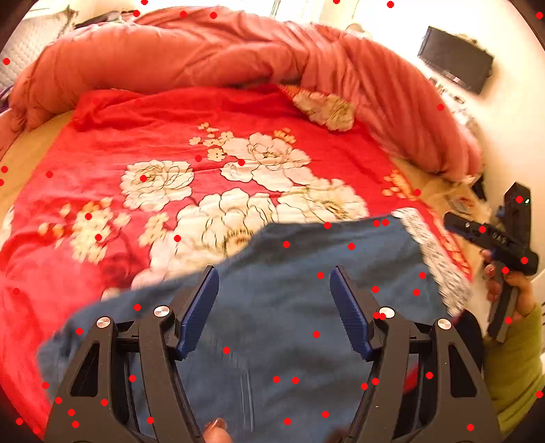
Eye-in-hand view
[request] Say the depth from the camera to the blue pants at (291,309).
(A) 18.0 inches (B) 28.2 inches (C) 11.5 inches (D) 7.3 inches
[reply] D
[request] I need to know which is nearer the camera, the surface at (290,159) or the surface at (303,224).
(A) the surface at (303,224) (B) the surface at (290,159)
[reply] A
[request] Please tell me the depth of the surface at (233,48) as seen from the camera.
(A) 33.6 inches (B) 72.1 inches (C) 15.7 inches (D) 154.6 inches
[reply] C
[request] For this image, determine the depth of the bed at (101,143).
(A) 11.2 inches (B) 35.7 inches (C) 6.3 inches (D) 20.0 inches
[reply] A
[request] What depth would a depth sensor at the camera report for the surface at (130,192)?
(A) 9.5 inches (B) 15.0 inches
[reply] A
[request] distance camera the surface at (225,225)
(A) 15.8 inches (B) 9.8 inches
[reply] B
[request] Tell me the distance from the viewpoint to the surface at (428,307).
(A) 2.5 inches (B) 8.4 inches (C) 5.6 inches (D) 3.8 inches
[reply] B
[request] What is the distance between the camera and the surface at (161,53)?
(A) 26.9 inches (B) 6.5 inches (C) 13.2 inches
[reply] C
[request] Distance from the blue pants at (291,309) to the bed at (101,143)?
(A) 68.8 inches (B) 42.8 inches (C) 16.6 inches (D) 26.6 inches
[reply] C
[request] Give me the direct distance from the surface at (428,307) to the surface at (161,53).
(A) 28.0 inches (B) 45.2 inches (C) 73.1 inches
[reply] A
